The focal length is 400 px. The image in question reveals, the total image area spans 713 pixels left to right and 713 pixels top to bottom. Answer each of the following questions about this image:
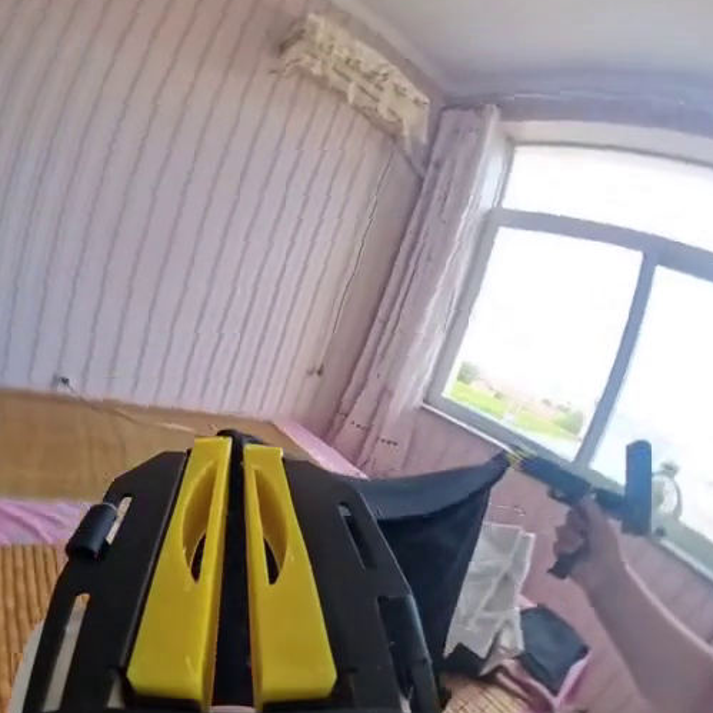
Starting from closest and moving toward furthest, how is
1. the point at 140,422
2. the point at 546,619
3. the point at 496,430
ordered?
the point at 546,619 → the point at 140,422 → the point at 496,430

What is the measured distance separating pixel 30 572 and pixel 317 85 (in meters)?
2.873

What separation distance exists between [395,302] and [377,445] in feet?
3.521

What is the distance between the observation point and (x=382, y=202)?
300.7 cm

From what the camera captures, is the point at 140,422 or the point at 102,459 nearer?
the point at 102,459

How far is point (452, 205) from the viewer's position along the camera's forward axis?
9.608ft

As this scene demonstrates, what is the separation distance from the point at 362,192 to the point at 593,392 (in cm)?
201.3

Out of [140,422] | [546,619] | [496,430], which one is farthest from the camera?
[496,430]

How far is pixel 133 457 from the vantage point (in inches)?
58.40

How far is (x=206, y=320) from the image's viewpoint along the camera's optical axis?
233.2 cm

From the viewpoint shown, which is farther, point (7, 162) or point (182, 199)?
point (182, 199)

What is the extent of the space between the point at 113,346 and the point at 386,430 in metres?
1.912

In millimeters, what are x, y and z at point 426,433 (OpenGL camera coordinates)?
(509, -530, -2853)

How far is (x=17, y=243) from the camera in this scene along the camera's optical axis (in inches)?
58.02

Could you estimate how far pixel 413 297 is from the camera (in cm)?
300.8

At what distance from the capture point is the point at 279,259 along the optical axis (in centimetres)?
256.3

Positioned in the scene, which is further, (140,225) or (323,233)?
(323,233)

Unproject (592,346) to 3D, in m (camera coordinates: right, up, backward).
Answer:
(1.535, 0.120, -2.459)

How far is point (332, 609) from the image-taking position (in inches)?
2.58

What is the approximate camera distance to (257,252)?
8.014ft

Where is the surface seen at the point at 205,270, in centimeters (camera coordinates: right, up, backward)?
(-86.0, 52.7, -223.9)

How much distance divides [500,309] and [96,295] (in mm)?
2659

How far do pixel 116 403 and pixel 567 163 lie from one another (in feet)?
11.757
